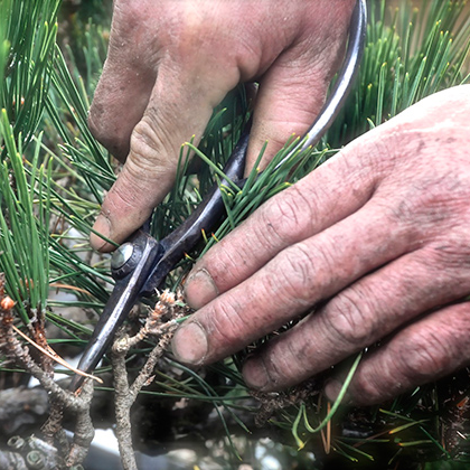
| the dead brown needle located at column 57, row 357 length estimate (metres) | 0.04 |
